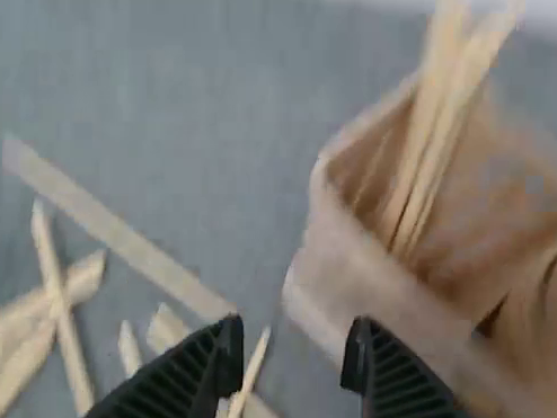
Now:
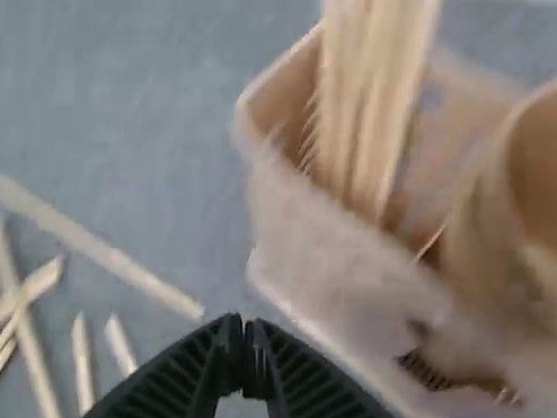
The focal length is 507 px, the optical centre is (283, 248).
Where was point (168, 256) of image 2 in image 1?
[206, 266]
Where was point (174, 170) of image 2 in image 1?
[219, 180]
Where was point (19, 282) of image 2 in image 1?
[63, 278]
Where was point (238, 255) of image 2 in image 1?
[274, 271]
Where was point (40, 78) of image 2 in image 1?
[95, 72]
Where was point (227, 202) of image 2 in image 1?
[267, 217]
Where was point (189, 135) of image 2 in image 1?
[237, 145]
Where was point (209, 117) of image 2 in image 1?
[257, 128]
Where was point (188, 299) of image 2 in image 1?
[223, 310]
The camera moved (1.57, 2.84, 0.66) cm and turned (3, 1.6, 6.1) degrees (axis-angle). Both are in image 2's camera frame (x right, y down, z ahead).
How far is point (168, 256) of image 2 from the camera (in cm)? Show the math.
In image 1: (206, 266)
Lens distortion: small
Corrected for the turn = (206, 266) rotated by (-3, -1.6, -6.1) degrees = (195, 302)
Parallax in y = 302 - 256 = 46 px
Pixels from centre = 302 - 248 = 54 px
Depth = (focal length * move down - pixels from centre * move ahead) / parallax = (507 * 2.84 - 54 * 0.66) / 46 = (1439.88 - 35.64) / 46 = 1404.24 / 46 = 30.5 cm
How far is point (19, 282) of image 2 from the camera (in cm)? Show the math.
In image 1: (63, 278)
Lens distortion: small
Corrected for the turn = (63, 278) rotated by (-3, -1.6, -6.1) degrees = (51, 330)
Parallax in y = 330 - 282 = 48 px
Pixels from centre = 330 - 248 = 82 px
Depth = (focal length * move down - pixels from centre * move ahead) / parallax = (507 * 2.84 - 82 * 0.66) / 48 = (1439.88 - 54.12) / 48 = 1385.76 / 48 = 28.9 cm
